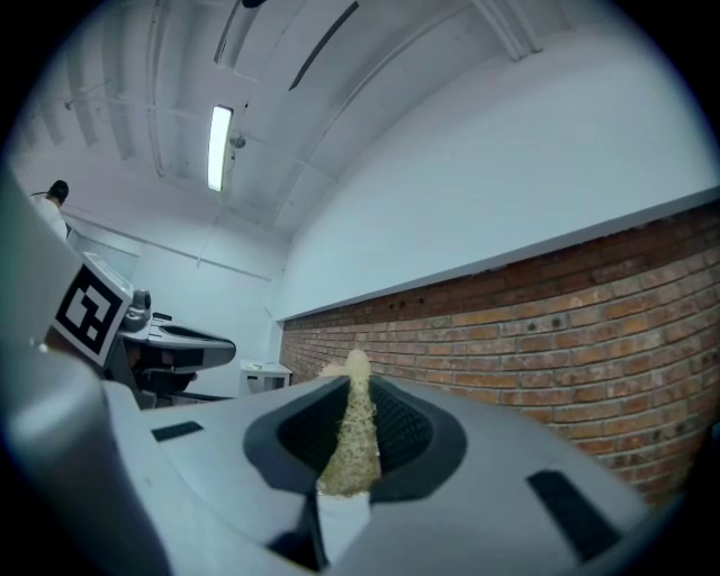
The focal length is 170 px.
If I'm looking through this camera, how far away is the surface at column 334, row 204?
1.74m.
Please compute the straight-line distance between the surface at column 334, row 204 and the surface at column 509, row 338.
1.88m.
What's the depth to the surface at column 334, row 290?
1.22m.
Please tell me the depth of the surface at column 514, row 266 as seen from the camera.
0.50m.
